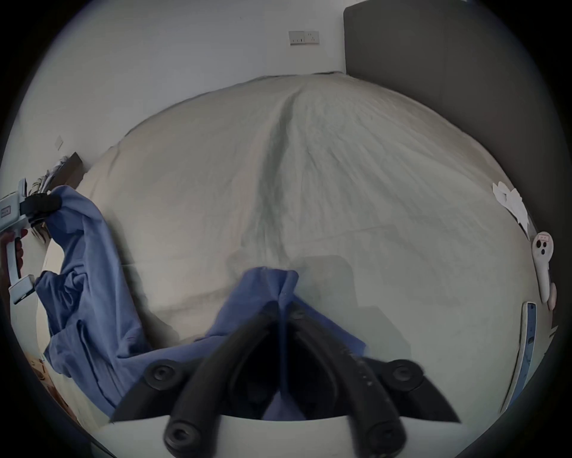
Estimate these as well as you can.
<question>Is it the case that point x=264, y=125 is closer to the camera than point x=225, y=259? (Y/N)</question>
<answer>N.</answer>
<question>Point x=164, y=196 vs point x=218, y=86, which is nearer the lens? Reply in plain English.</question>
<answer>From the camera's viewpoint, the closer of point x=164, y=196 and point x=218, y=86 is point x=164, y=196.</answer>
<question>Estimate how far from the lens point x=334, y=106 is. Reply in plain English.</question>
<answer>The depth of point x=334, y=106 is 30.5cm.</answer>
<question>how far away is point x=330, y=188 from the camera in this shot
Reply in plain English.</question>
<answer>The distance from the camera to point x=330, y=188 is 16.2cm.</answer>
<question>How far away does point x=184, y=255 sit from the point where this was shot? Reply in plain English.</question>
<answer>From the lens, point x=184, y=255 is about 13.7cm away.</answer>
